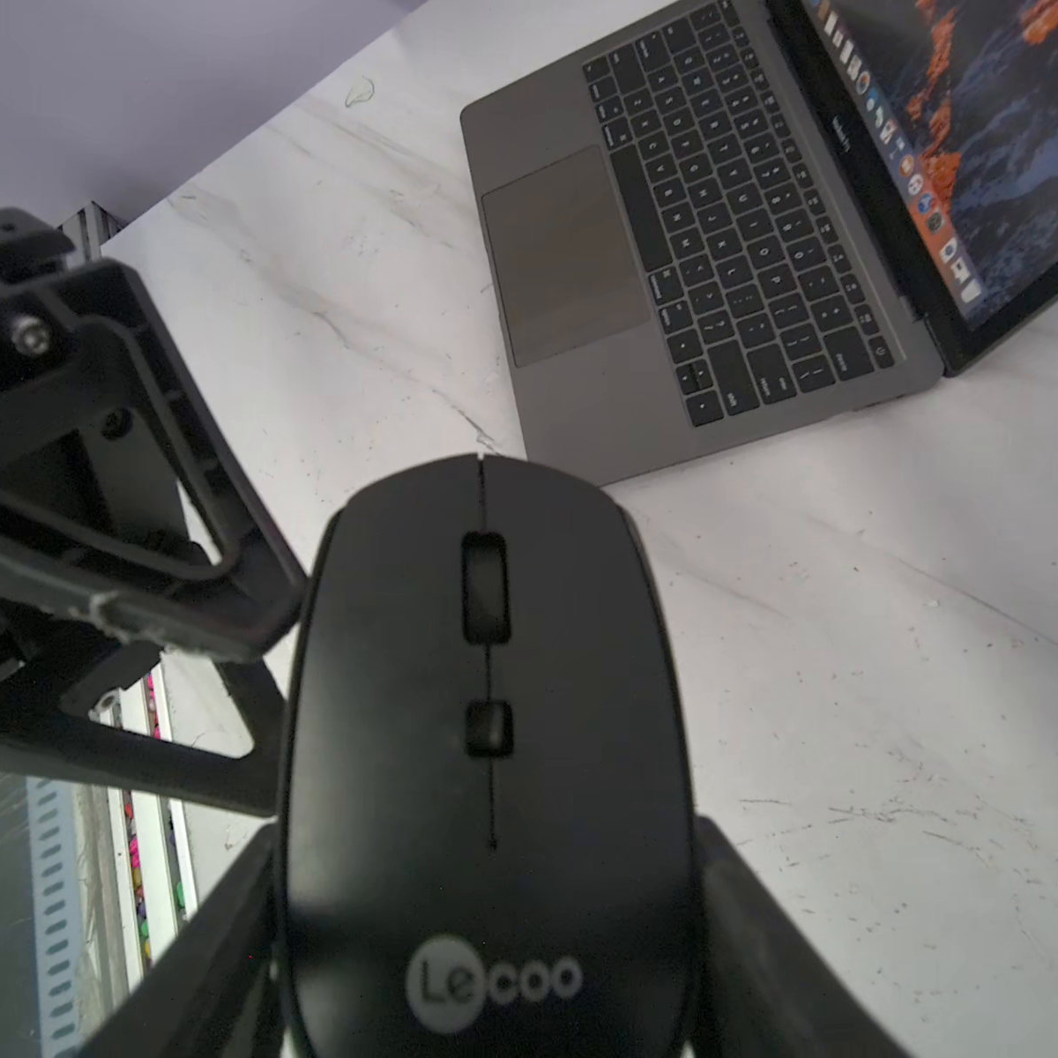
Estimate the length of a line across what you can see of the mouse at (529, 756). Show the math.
Real span ≈ 5.5 cm
Edges: (284, 756), (686, 756)
Span in pixels = 686 - 284 = 402 px
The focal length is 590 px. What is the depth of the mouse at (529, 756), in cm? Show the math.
Depth = focal length · real span / span in pixels = 590 · 5.5 / 402 = 8.1 cm
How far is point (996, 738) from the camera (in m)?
0.257
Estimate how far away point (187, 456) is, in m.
0.111
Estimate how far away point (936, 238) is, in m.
0.291
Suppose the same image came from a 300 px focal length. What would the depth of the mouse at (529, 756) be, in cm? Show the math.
Depth = focal length · real span / span in pixels = 300 · 5.5 / 402 = 4.1 cm
